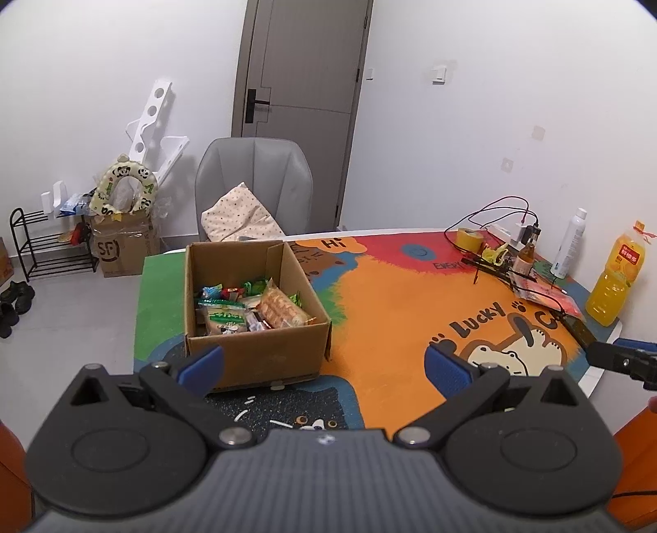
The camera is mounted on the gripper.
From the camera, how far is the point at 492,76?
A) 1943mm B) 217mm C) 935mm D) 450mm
C
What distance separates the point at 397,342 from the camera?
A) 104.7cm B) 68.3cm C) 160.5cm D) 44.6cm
D
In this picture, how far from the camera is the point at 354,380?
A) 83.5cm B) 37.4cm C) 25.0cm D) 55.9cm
B
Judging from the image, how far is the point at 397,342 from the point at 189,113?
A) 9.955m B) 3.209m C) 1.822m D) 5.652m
C
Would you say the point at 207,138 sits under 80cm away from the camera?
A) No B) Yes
A
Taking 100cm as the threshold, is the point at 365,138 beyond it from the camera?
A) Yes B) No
A
